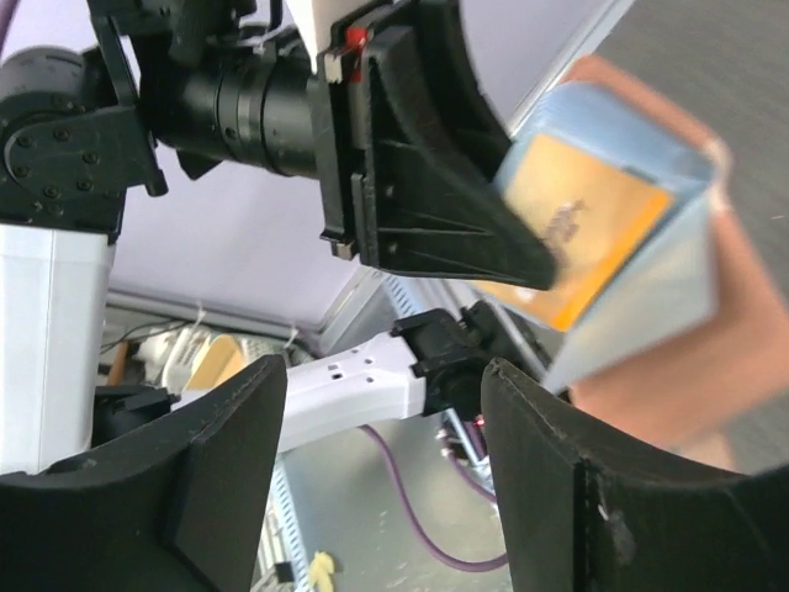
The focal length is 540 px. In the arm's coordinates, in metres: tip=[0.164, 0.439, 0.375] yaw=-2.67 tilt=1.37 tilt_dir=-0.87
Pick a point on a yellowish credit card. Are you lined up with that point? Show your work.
Yellowish credit card: at (583, 202)
Going straight down, the gripper lands at: (777, 457)
Offset right in the picture ≈ 0.031 m (as if seen from straight overhead; perspective puts the point's pixel left of the landing spot)
Offset up in the picture ≈ 0.071 m
Picture right, in the arm's axes = (cos(yaw), sin(yaw)) = (cos(-2.67), sin(-2.67)) = (-0.891, -0.454)
Picture up, in the arm's axes = (-sin(yaw), cos(yaw)) = (0.454, -0.891)
Move = offset right * picture right + offset up * picture up = 0.031 * (-0.891, -0.454) + 0.071 * (0.454, -0.891) = (0.005, -0.077) m
Target = tip + move = (0.164, 0.439) + (0.005, -0.077) = (0.169, 0.362) m
Distance to move = sqrt(0.005^2 + (-0.077)^2) = 0.077 m
Lined up (within 0.02 m)? 0.077 >= 0.02, so no
